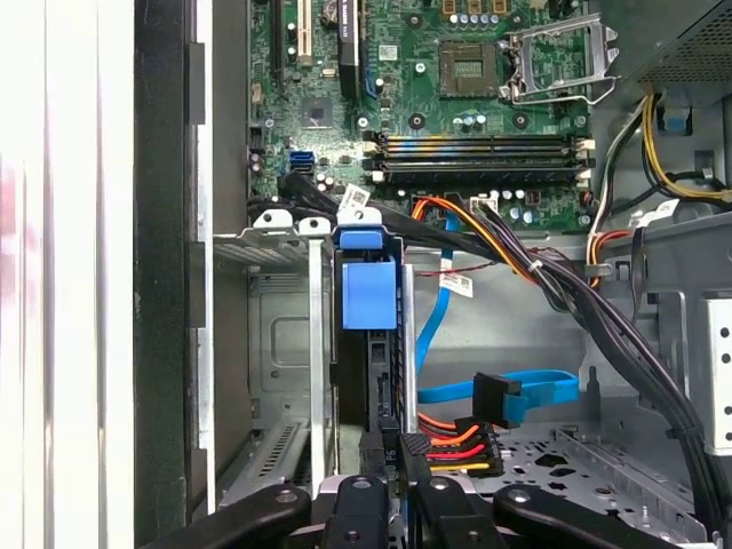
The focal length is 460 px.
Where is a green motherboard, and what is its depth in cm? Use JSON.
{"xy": [432, 71], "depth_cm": 32.7}
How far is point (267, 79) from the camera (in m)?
0.325
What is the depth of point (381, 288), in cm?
17.9
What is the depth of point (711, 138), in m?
0.337
